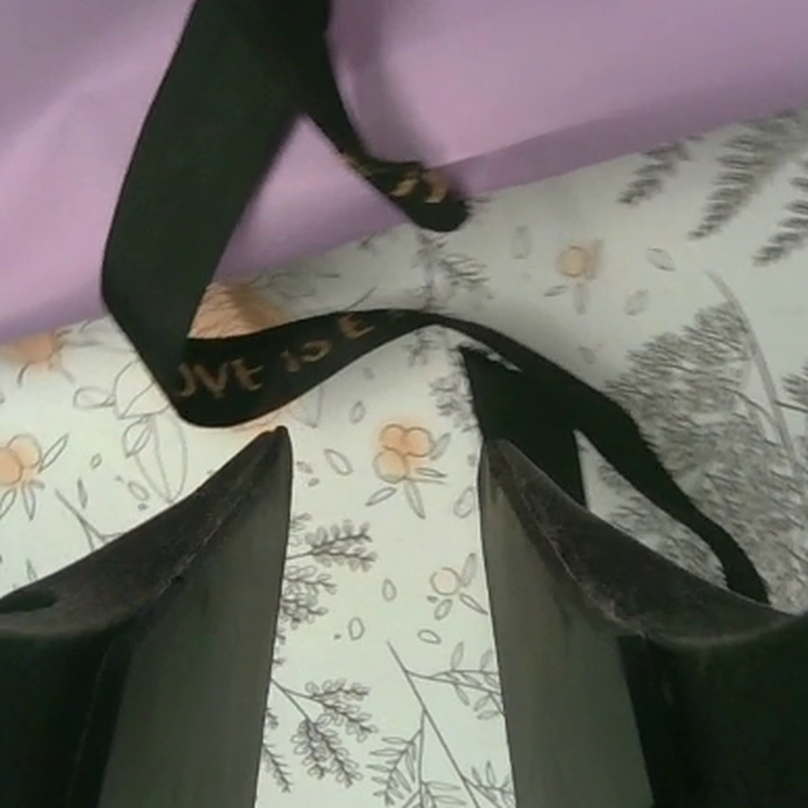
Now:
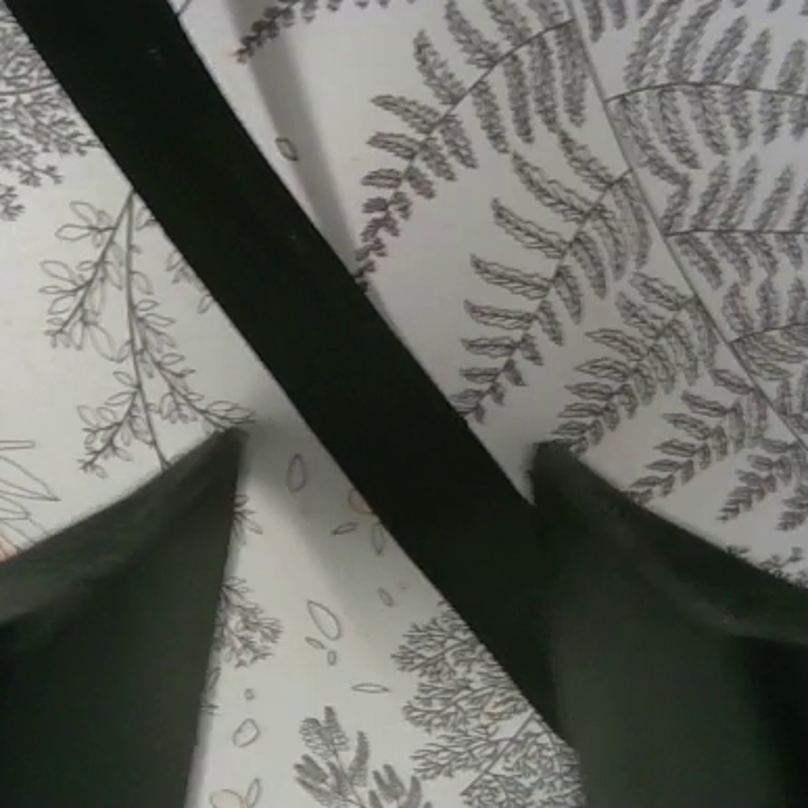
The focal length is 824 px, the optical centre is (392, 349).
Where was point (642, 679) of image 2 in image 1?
on the gripper
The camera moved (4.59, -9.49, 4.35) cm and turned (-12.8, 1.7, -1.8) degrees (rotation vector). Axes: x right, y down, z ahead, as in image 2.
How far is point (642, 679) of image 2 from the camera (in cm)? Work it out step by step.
Match in image 1: it moves with the camera, so can't triangulate
Estimated depth ≈ 8.2 cm
